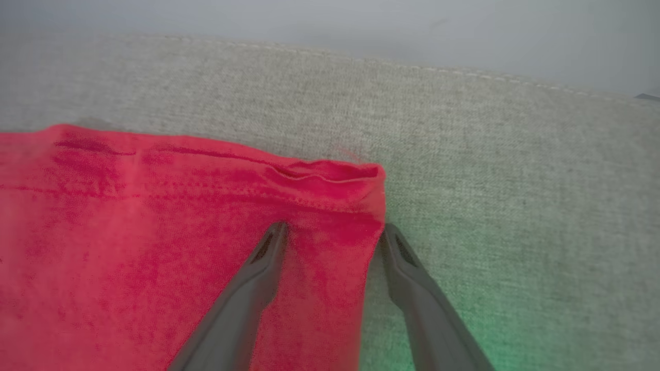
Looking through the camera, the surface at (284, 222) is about 104 mm away.
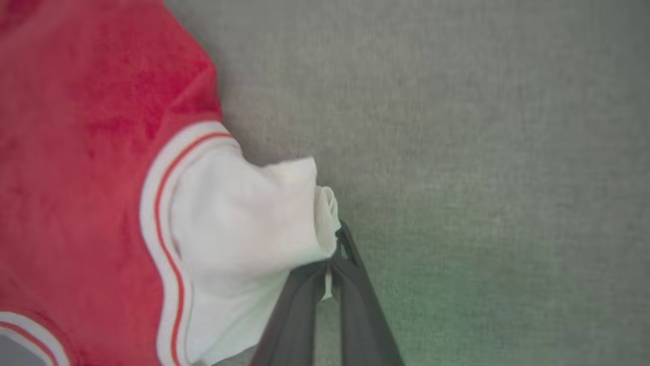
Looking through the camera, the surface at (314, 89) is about 153 mm away.
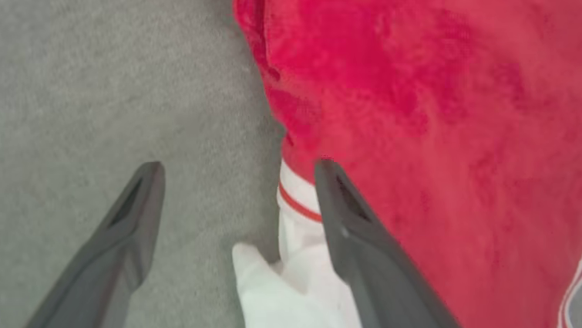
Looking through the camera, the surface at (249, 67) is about 203 mm away.
